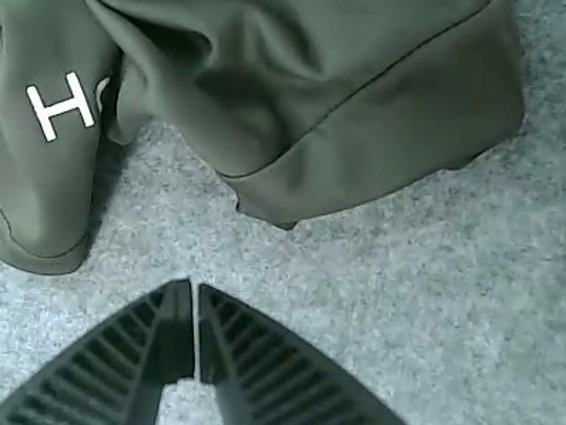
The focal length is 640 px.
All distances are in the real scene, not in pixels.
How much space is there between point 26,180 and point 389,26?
131 millimetres

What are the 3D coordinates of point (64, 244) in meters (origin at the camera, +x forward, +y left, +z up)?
(0.236, 0.082, -0.012)

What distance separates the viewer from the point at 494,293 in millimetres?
243

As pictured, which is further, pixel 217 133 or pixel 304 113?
pixel 304 113

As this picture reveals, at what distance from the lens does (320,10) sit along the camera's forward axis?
212 mm

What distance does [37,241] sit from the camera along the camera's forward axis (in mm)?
229

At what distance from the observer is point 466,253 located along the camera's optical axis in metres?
0.242

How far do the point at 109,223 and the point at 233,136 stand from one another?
0.088 metres

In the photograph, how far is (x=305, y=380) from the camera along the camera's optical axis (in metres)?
0.104

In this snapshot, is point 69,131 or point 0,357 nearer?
point 69,131

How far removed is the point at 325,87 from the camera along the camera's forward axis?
0.215 meters

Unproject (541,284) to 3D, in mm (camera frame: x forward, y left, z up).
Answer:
(241, -92, -26)

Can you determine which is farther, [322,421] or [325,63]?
[325,63]

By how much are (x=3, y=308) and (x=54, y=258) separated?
1.84 inches

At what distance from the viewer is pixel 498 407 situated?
0.808 ft

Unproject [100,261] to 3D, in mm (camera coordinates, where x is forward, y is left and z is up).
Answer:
(259, 75, -20)

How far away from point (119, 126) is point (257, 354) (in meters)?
0.111

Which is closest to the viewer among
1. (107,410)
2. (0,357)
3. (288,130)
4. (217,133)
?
(107,410)

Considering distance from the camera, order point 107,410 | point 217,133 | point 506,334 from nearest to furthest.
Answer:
point 107,410 < point 217,133 < point 506,334

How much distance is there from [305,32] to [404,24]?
31mm

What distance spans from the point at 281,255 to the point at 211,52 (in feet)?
0.287

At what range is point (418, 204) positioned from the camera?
0.242 meters

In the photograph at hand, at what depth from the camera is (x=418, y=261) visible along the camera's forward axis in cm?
24.4
